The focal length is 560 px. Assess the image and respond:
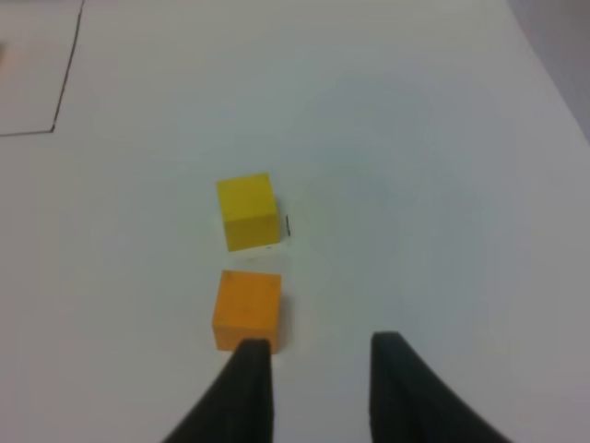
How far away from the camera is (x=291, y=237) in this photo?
0.44m

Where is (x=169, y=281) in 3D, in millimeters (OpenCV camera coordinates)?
(-94, 43, 415)

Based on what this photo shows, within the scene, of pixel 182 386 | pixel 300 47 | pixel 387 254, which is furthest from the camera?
pixel 300 47

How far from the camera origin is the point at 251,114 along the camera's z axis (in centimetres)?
53.2

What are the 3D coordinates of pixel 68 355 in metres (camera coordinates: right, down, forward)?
(-0.152, 0.089, 0.376)

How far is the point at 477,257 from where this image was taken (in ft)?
1.43

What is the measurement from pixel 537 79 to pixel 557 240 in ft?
0.68

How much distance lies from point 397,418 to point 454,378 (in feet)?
0.99

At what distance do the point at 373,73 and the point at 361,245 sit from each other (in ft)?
0.72

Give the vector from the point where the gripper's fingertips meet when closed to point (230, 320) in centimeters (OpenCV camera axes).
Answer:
(-4.5, 3.3, 23.7)

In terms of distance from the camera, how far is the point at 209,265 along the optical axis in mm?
424

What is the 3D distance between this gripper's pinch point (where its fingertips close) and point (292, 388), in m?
0.26

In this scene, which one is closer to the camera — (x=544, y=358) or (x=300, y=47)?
(x=544, y=358)

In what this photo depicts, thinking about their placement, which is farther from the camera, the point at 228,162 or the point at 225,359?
the point at 228,162

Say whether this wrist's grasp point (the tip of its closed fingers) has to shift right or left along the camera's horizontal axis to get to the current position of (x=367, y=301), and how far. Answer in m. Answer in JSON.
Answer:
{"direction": "right", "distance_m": 0.049}

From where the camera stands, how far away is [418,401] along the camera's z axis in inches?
3.47

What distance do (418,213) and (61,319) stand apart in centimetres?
28.2

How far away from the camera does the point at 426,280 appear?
42.0 centimetres

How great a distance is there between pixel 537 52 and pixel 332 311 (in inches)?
15.36

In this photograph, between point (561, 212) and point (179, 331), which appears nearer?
point (179, 331)

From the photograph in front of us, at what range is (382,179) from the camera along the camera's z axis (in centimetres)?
48.3

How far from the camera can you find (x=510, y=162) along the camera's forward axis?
0.50 metres

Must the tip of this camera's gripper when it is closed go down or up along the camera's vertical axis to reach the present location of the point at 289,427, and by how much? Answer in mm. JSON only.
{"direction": "down", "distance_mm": 97}

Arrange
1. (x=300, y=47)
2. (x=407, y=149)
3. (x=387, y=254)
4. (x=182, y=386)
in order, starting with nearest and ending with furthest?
(x=182, y=386), (x=387, y=254), (x=407, y=149), (x=300, y=47)

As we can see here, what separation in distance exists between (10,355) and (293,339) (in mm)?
188

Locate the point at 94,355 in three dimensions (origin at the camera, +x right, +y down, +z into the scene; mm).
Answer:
(-135, 89, 377)

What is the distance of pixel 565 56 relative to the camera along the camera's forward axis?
562 millimetres
